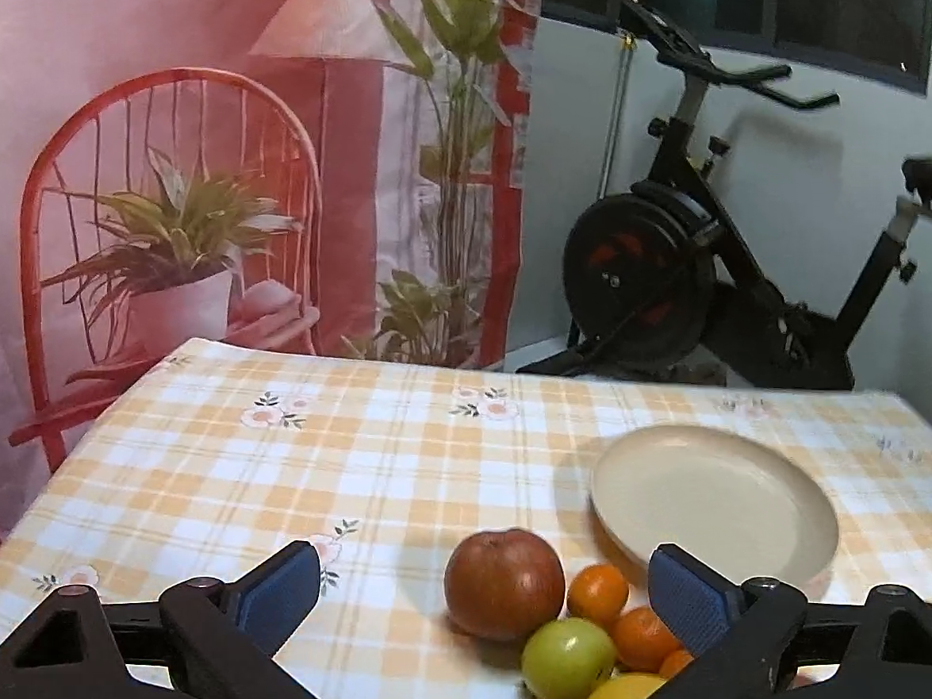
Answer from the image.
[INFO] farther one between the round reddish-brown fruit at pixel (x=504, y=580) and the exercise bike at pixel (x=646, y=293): The exercise bike.
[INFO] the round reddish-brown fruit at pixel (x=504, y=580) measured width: 64 millimetres.
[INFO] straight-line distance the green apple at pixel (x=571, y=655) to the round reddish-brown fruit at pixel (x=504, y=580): 52 millimetres.
